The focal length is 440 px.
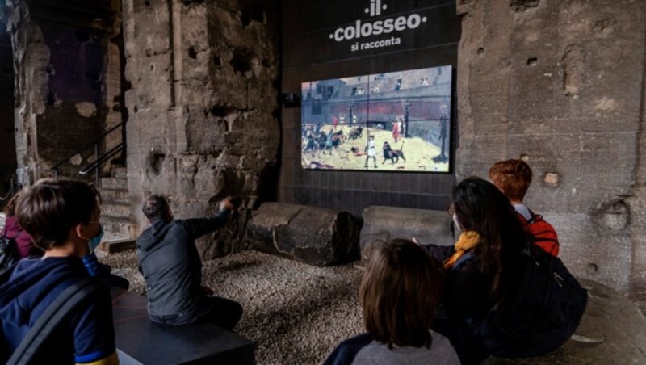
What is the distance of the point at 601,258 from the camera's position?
135 inches

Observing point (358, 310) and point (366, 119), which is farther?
point (366, 119)

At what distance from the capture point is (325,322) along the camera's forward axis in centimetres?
344

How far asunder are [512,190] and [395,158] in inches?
114

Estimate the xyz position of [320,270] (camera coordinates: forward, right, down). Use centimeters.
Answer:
(490, -3, 99)

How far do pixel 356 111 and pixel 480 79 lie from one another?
1800 mm

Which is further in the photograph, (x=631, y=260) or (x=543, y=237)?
(x=631, y=260)

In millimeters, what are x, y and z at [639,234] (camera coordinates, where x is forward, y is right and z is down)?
(3299, 2378, 392)

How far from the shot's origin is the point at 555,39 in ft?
11.4

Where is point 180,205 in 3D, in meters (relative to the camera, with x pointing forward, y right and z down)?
(5.64, -1.83, 0.30)

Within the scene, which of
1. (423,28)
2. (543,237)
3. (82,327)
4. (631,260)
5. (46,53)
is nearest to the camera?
(82,327)

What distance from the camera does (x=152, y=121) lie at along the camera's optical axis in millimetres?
5891

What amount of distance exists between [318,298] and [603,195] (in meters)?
2.47

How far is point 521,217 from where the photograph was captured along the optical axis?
80.1 inches

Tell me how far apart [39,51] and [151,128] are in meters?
3.93

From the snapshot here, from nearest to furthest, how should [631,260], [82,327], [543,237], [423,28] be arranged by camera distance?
[82,327]
[543,237]
[631,260]
[423,28]

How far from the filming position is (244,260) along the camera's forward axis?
5.47 m

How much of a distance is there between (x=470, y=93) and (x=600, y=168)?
1214mm

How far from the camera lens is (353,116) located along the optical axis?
542cm

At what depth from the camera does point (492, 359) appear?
1.82 meters

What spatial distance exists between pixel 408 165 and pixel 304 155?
5.27 feet

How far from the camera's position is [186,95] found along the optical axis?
5.55 m
